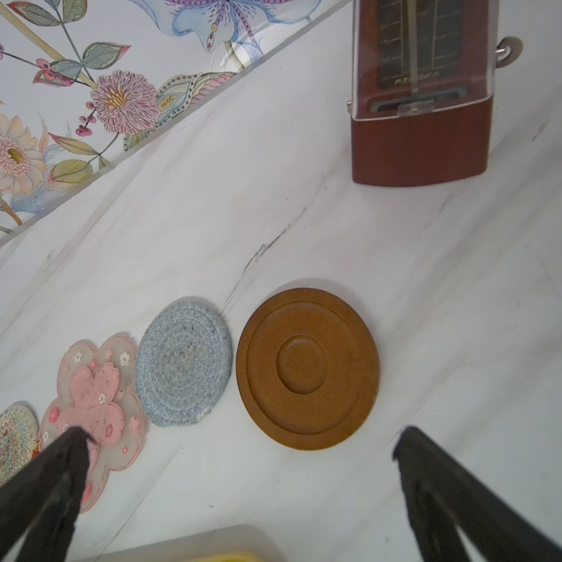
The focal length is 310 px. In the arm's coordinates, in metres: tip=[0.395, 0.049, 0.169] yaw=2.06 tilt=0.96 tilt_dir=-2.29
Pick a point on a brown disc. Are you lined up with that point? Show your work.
Brown disc: pixel (307, 367)
Where the gripper would land, going straight down: (333, 424)
Offset right in the picture ≈ -0.014 m
Offset up in the picture ≈ 0.036 m
Picture right, in the arm's axes = (cos(yaw), sin(yaw)) = (cos(2.06), sin(2.06)) = (-0.470, 0.883)
Picture up, in the arm's axes = (-sin(yaw), cos(yaw)) = (-0.883, -0.470)
Move = offset right × picture right + offset up × picture up = -0.014 × (-0.470, 0.883) + 0.036 × (-0.883, -0.470) = (-0.025, -0.029) m
Goal = tip + move = (0.395, 0.049) + (-0.025, -0.029) = (0.370, 0.020) m
Distance to move = √((-0.025)² + (-0.029)²) = 0.038 m
Lined up (within 0.02 m)? 0.038 ≥ 0.02, so no
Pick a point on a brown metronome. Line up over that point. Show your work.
Brown metronome: pixel (422, 97)
Where the gripper would land, going straight down: (333, 424)
Offset right in the picture ≈ 0.090 m
Offset up in the picture ≈ 0.175 m
Picture right, in the arm's axes = (cos(yaw), sin(yaw)) = (cos(2.06), sin(2.06)) = (-0.470, 0.883)
Picture up, in the arm's axes = (-sin(yaw), cos(yaw)) = (-0.883, -0.470)
Move = offset right × picture right + offset up × picture up = 0.090 × (-0.470, 0.883) + 0.175 × (-0.883, -0.470) = (-0.197, -0.003) m
Goal = tip + move = (0.395, 0.049) + (-0.197, -0.003) = (0.198, 0.046) m
Distance to move = √((-0.197)² + (-0.003)²) = 0.197 m
Lined up before moving (within 0.02 m)? 0.197 ≥ 0.02, so no
